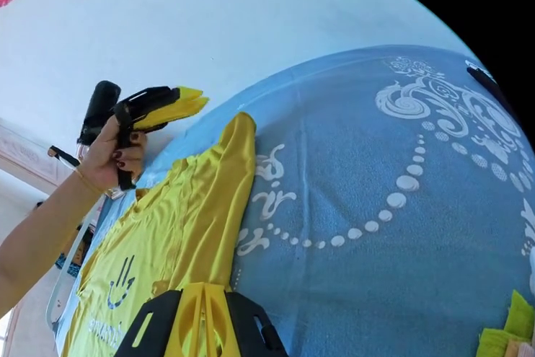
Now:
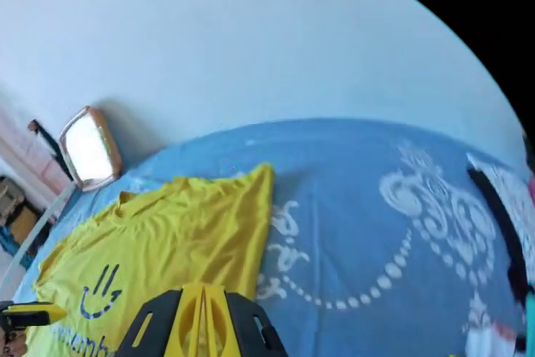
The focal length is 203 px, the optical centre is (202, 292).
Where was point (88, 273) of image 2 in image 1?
[113, 269]
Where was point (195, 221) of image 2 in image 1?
[187, 194]
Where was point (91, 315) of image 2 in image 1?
[113, 305]
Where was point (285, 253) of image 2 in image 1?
[270, 199]
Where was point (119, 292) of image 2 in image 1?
[133, 279]
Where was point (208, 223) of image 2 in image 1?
[197, 193]
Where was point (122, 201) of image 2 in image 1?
[139, 198]
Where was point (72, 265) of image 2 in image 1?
[103, 265]
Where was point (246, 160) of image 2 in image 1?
hidden
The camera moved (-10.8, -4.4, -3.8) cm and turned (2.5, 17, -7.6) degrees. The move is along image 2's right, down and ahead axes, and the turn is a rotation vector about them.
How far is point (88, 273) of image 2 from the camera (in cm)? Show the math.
In image 1: (113, 269)
Lens distortion: too large to triangulate
Estimated depth ≈ 57.8 cm
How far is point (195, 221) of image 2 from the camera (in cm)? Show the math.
In image 1: (187, 194)
Lens distortion: too large to triangulate
Estimated depth ≈ 43.6 cm
